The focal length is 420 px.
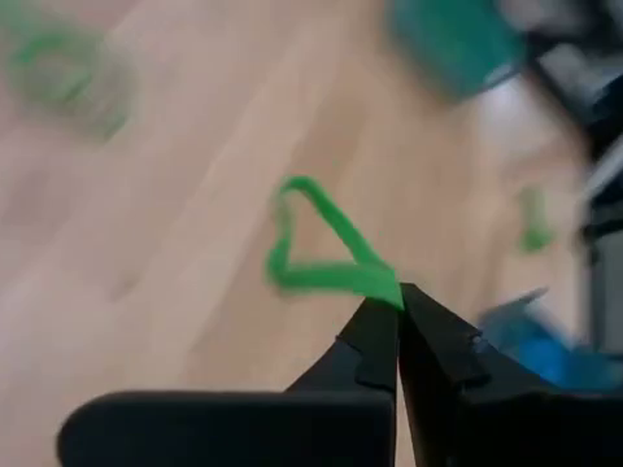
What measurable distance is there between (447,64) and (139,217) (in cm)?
34.6

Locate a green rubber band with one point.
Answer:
(316, 253)

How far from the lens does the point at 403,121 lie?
0.41 metres

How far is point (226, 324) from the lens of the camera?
262mm

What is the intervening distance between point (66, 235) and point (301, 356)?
0.503 ft

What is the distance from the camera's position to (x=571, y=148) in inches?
23.99

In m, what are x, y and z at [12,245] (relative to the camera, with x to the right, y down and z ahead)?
(-0.144, 0.006, 0.220)

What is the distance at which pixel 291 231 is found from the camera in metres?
0.30

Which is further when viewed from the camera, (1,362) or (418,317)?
(1,362)

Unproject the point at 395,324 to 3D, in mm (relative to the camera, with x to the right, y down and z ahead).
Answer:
(16, 18, 80)

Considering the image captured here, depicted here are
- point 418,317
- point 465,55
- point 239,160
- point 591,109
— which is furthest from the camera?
point 591,109

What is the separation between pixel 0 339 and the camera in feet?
0.68

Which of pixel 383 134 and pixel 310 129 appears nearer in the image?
pixel 310 129

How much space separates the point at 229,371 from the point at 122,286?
3.04 inches

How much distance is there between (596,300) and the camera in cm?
213.2

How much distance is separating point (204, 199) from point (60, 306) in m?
0.10

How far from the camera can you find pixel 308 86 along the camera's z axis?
353 millimetres

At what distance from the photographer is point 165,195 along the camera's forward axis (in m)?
0.27
